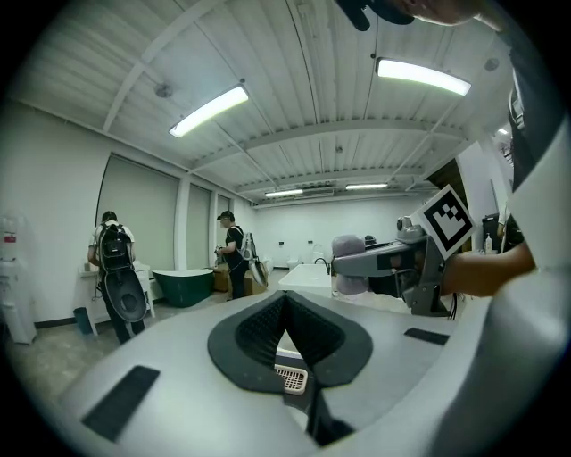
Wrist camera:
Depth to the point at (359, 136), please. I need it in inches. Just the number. 75.7
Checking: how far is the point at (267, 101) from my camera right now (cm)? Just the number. 135.0
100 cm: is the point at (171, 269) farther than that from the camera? yep
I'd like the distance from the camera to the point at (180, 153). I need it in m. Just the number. 2.159
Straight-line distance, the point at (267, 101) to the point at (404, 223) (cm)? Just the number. 203.0
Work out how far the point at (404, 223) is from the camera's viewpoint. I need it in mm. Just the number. 158
